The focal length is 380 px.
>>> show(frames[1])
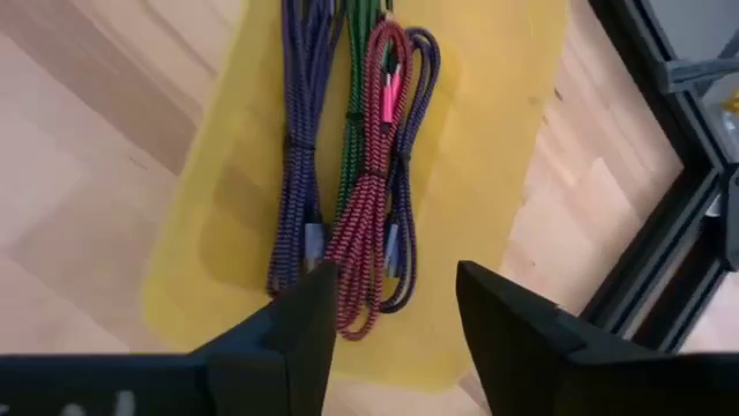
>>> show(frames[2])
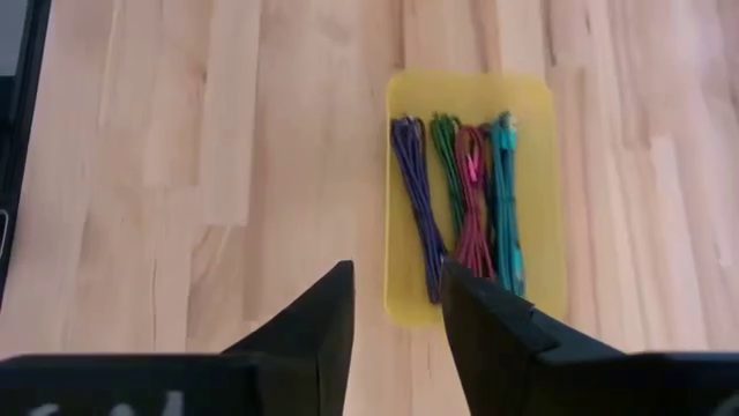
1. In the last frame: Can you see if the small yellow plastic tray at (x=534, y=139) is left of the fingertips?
Nope.
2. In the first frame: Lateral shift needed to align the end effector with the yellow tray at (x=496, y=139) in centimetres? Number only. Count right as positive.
7.1
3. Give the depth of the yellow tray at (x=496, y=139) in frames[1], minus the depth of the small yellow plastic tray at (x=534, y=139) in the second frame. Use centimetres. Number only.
-11.0
